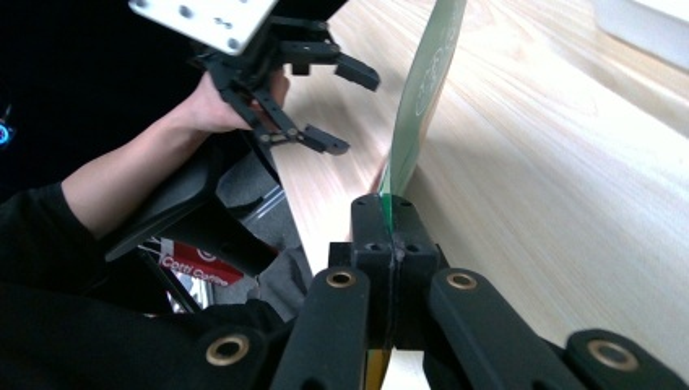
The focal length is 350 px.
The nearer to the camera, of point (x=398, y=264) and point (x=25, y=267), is point (x=398, y=264).
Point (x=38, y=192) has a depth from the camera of 42 centimeters.
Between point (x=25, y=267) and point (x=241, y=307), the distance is 23 centimeters.
